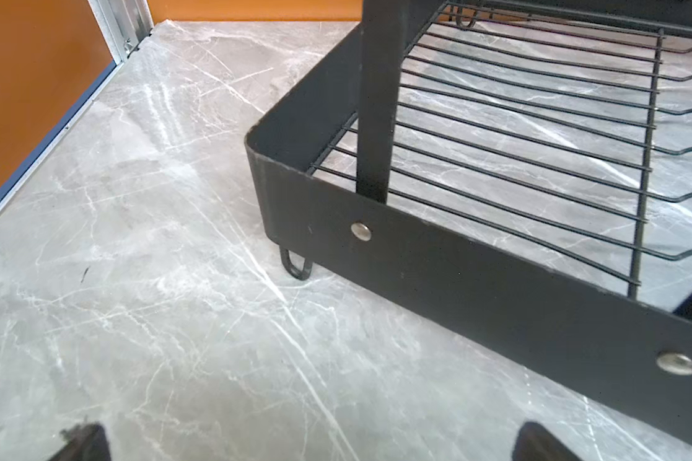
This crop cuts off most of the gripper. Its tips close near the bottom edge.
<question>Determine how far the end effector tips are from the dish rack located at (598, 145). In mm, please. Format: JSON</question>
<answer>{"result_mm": 249}</answer>
